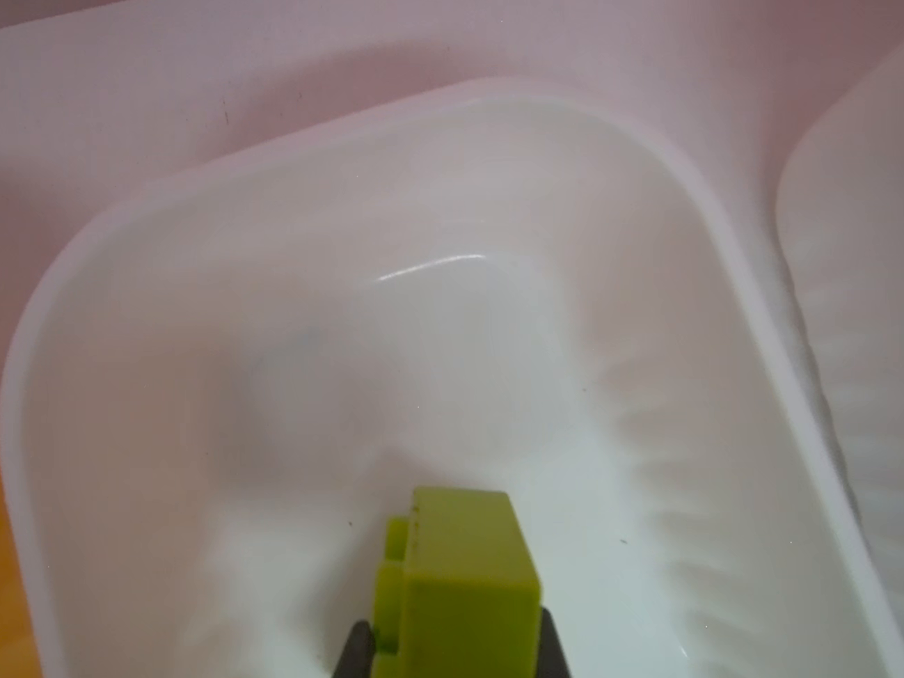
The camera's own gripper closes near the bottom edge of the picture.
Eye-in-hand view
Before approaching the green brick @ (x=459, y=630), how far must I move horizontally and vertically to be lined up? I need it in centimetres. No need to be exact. right: 1 cm, up: 3 cm
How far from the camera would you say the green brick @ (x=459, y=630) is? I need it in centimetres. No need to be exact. 7 cm
